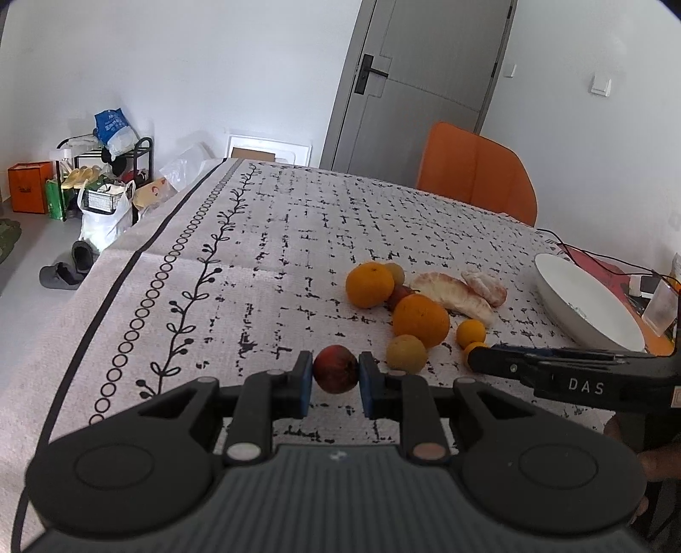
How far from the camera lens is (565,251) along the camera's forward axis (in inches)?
22.15

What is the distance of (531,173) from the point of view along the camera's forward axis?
1.217 meters

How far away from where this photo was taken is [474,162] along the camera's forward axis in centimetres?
85.3

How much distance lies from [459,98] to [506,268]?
1.607 metres

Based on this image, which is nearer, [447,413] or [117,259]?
[447,413]

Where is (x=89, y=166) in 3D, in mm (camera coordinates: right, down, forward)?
(-1439, -679, 1313)

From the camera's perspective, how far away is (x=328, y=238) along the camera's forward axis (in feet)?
1.056

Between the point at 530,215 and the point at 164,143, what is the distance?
1.826 meters

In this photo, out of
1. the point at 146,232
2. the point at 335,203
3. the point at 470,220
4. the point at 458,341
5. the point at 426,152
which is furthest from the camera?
the point at 426,152

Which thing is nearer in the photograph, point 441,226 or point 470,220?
point 441,226

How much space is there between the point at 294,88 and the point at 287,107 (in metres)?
0.115

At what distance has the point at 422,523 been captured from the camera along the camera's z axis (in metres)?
0.040

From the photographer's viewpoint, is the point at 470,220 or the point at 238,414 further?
the point at 470,220

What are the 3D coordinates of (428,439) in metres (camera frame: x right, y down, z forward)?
(0.020, 0.035, 0.064)

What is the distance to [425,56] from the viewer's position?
1358 mm

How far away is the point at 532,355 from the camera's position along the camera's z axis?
0.162 meters

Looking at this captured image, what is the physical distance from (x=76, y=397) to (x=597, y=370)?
277 millimetres

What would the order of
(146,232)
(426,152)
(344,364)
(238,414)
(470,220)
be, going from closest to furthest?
1. (238,414)
2. (344,364)
3. (146,232)
4. (470,220)
5. (426,152)

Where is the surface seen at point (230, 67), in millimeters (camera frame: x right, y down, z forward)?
(-569, -1142, 1310)

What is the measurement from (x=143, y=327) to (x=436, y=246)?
0.328m

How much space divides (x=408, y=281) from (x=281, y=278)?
0.399ft

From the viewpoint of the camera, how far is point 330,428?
6.22 inches

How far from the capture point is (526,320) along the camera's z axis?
29.7 centimetres
